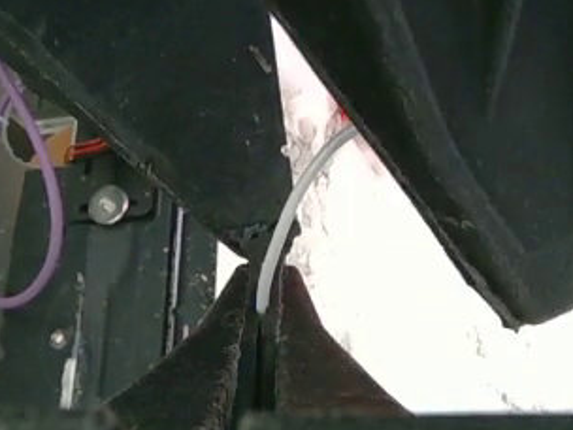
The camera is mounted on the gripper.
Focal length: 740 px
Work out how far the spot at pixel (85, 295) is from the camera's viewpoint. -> ~52.8 cm
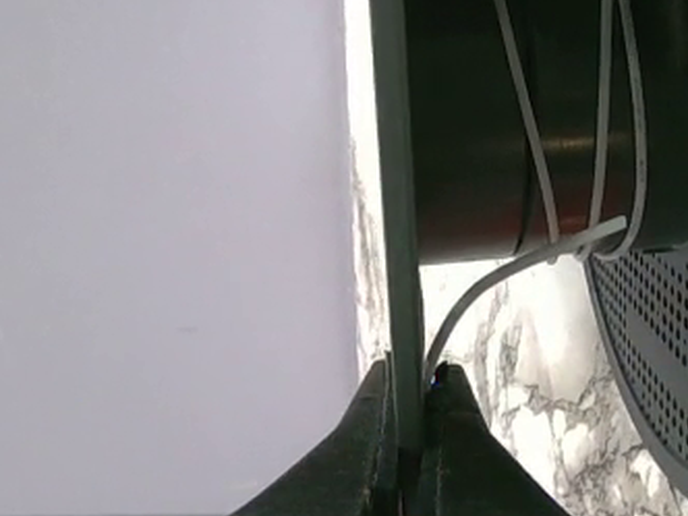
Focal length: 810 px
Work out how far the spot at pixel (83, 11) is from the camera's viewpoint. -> ~46.2 cm
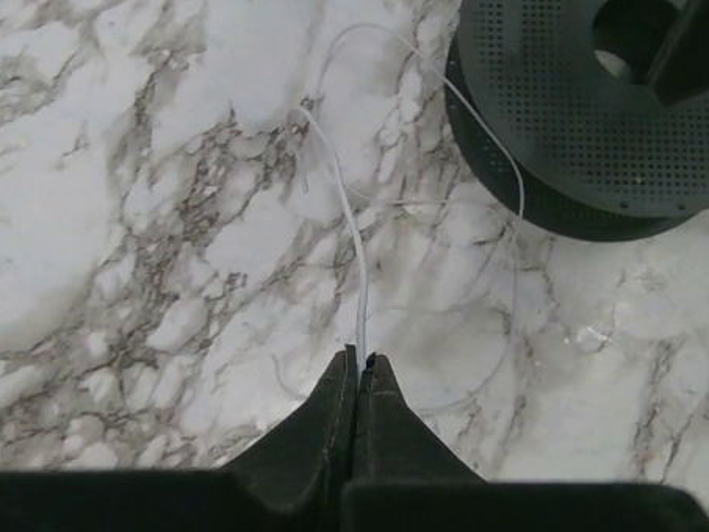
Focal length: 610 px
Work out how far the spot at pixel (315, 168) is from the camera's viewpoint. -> ~38.4 cm
